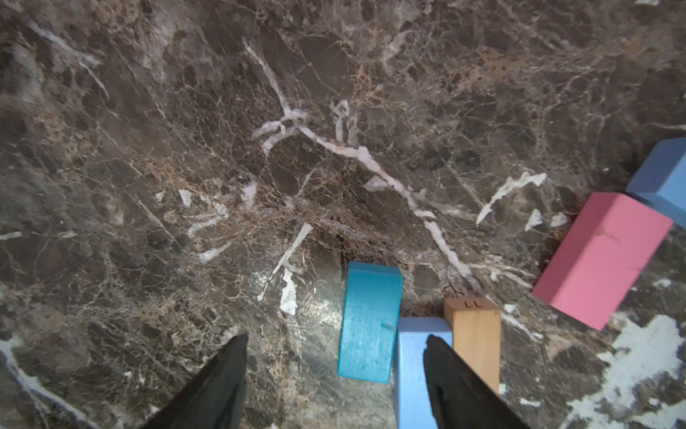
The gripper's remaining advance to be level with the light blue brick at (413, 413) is 1.1 centimeters.
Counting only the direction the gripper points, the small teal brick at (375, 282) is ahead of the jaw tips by 3.7 centimeters.
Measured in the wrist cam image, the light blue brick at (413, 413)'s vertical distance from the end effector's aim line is 6.8 centimeters down.
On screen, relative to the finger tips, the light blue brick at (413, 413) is lower.
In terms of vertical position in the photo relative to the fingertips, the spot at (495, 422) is further down.
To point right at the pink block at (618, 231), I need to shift 13.7 centimeters right and 2.9 centimeters up.
